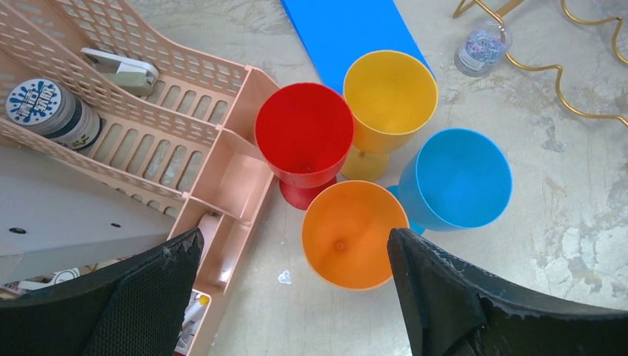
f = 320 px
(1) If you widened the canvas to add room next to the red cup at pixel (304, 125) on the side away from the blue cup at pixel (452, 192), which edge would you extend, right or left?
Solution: left
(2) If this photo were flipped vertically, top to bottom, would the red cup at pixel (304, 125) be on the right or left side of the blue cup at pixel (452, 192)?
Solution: left
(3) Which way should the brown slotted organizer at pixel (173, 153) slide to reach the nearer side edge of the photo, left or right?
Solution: left
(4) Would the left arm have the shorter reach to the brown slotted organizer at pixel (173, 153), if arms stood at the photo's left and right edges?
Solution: yes
